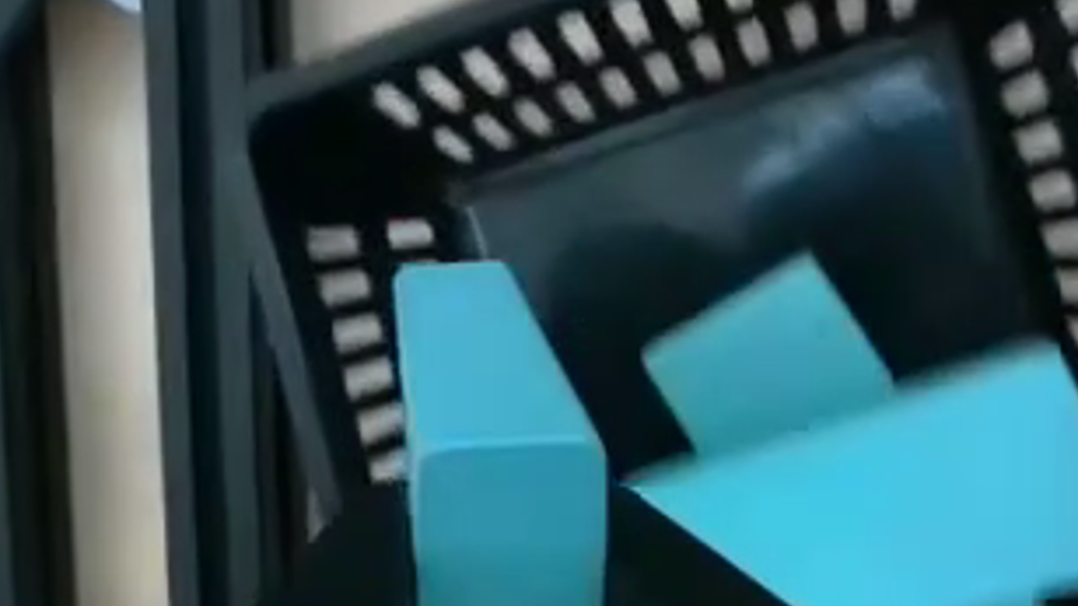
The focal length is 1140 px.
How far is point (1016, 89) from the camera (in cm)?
16.5
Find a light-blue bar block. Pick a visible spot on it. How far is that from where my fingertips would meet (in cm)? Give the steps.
Where the fingertips would meet: at (476, 544), depth ≈ 11.0 cm
Light-blue bar block: at (491, 527), depth ≈ 8.7 cm
Forward = object depth - fingertip depth = 8.7 - 11.0 = -2.3 cm
Right of the fingertips ≈ -0.1 cm
Down from the fingertips ≈ -0.5 cm
Distance = √(forward² + right² + down²) = √((-2.3)² + (-0.1)² + (-0.5)²) = 2.4 cm
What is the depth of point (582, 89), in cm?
17.4
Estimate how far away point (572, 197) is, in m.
0.193
